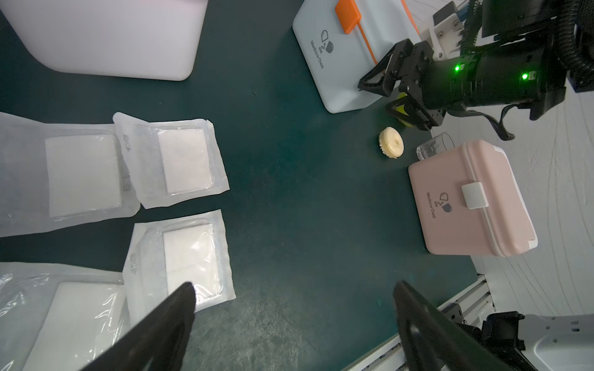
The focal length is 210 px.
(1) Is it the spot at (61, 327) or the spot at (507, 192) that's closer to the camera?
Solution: the spot at (61, 327)
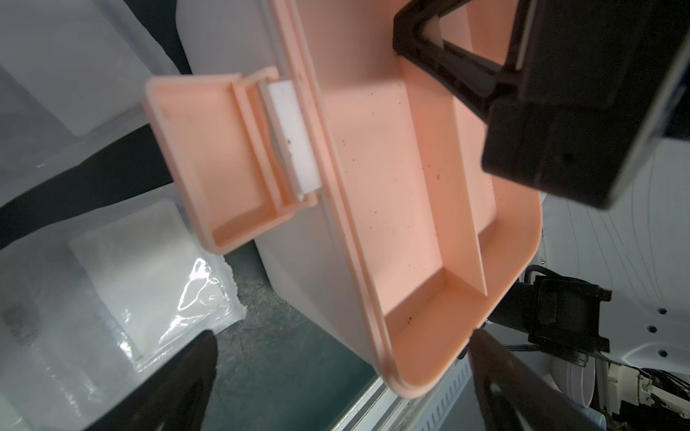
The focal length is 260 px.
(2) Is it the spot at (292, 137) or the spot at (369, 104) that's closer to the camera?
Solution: the spot at (292, 137)
